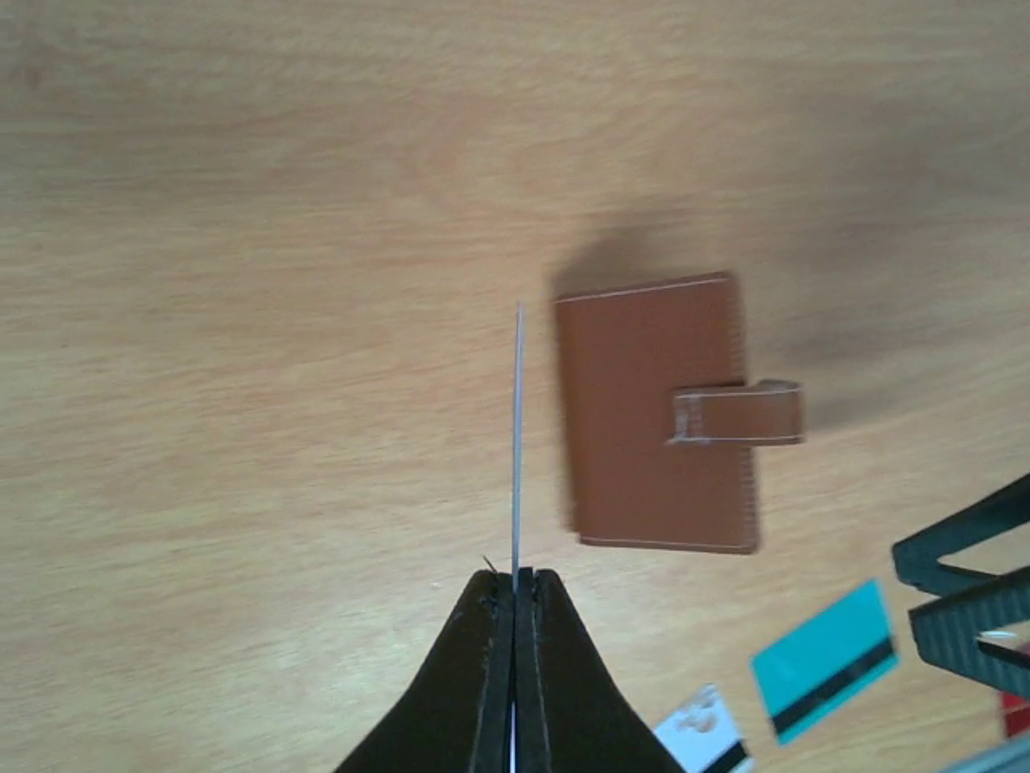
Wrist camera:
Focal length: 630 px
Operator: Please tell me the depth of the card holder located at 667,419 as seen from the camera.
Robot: 9.5in
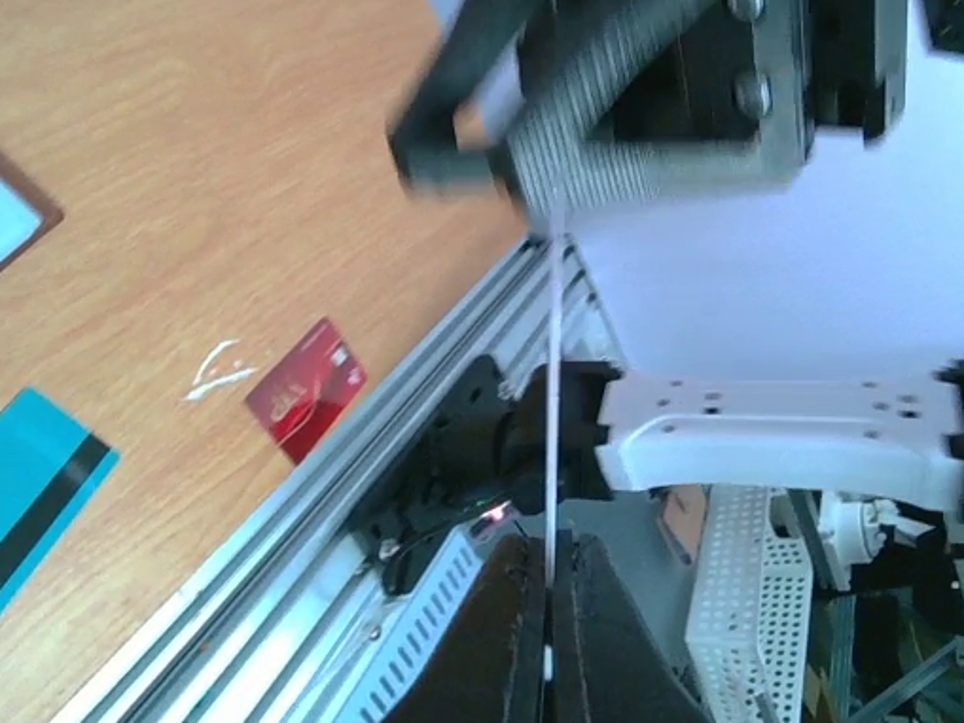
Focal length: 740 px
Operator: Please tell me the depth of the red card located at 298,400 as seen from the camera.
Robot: 17.8in
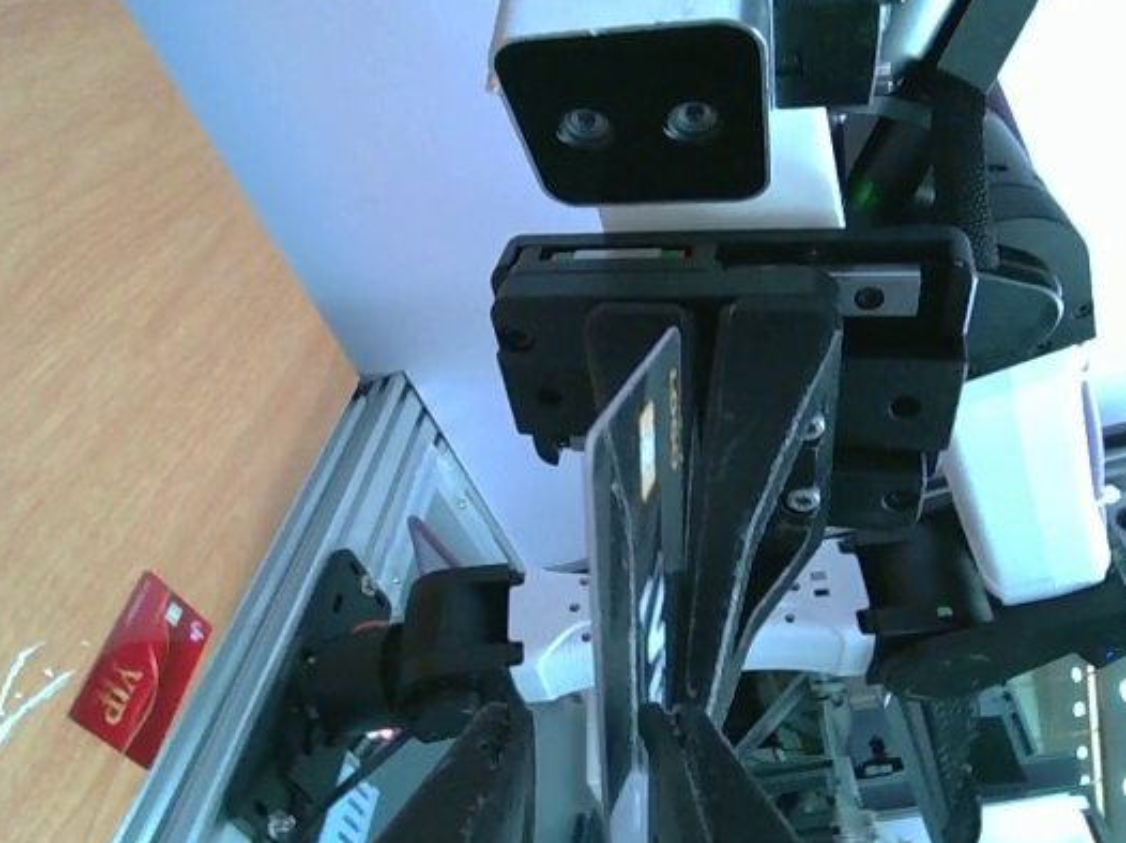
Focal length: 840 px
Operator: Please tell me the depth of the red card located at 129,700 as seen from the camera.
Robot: 15.8in
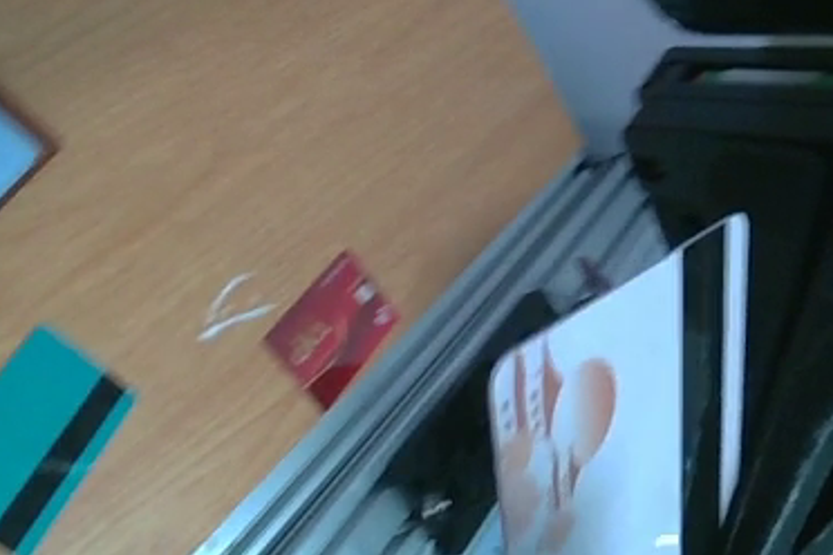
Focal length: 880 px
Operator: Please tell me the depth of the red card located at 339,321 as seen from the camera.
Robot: 19.5in
